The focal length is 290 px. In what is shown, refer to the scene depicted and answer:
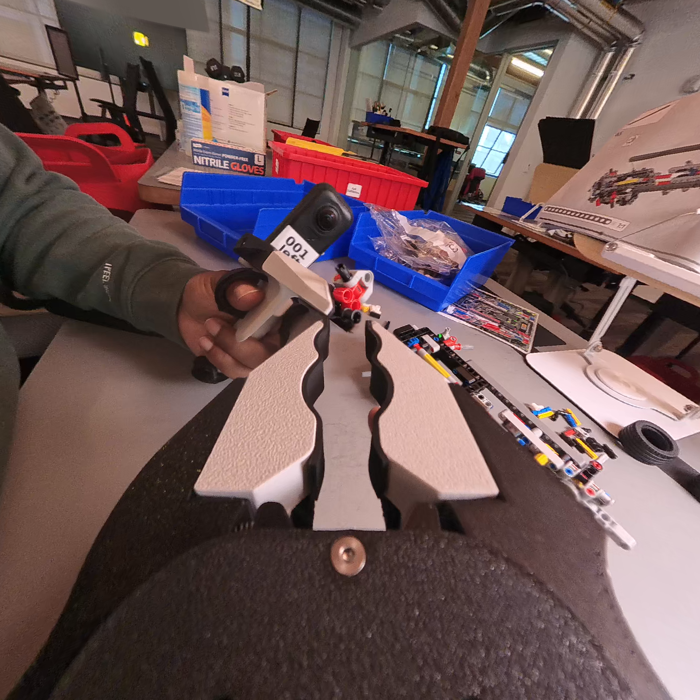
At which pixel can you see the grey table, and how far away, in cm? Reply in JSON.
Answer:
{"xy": [94, 416], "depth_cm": 22.3}

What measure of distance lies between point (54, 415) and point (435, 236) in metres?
0.590

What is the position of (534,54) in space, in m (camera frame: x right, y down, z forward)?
(2.730, -4.368, 4.342)

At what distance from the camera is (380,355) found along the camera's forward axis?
0.107m

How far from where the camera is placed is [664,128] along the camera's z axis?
14.83 inches

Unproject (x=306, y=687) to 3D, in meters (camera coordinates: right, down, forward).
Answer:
(-0.006, 0.043, 0.037)

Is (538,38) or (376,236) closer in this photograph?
(376,236)

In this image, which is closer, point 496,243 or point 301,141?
point 496,243

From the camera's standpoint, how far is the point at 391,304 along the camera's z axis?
48.7 centimetres

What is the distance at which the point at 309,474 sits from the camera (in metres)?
0.071

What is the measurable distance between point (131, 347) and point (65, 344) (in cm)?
5.4

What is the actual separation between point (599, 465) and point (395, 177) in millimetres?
805

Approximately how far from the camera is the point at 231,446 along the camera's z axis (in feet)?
0.238

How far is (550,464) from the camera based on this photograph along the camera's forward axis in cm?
22.3

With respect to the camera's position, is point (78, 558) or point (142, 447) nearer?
point (78, 558)

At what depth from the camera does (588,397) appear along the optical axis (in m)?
0.380

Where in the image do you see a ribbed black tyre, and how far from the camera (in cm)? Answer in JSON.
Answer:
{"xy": [648, 447], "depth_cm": 29.6}

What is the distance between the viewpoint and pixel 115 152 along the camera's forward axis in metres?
0.857

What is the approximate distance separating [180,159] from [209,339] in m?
0.962
